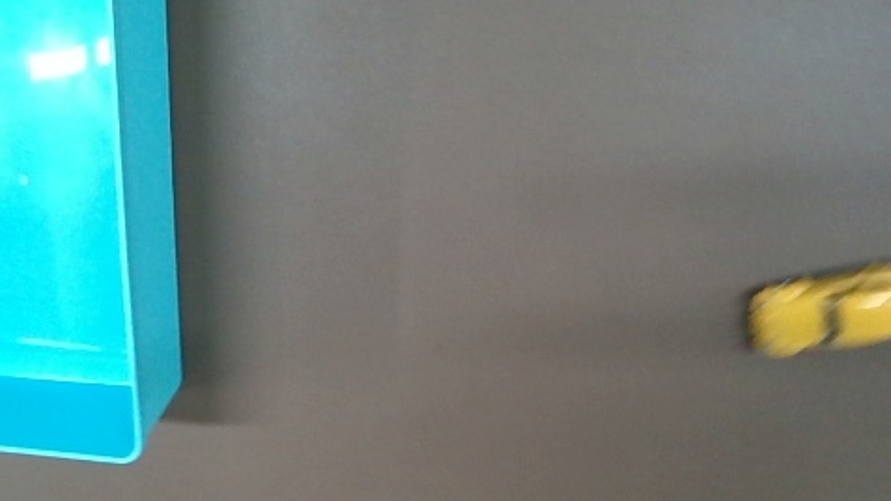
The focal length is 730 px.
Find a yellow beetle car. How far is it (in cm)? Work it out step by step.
Location: (863, 305)
Opposite edges: (834, 274), (848, 346)
Span in the image = √((848 - 834)² + (346 - 274)²) = 73 px
True span ≈ 4.9 cm
Depth = focal length · true span / span in the image = 730 · 4.9 / 73 = 49.0 cm
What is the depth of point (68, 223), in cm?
51.9
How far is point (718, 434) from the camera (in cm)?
53.1
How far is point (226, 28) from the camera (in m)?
0.47
